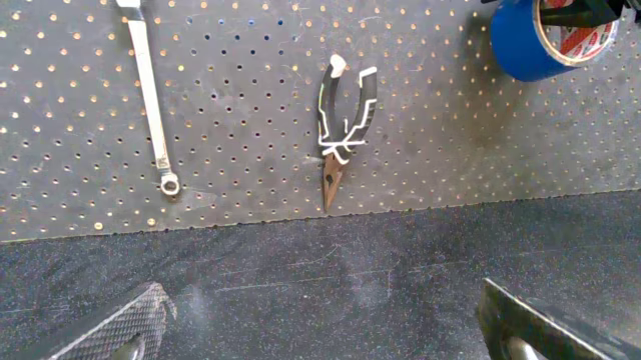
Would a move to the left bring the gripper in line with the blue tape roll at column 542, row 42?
no

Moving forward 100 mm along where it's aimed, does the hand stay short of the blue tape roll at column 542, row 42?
yes

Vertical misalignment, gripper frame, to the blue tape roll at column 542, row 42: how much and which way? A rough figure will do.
up 57 mm

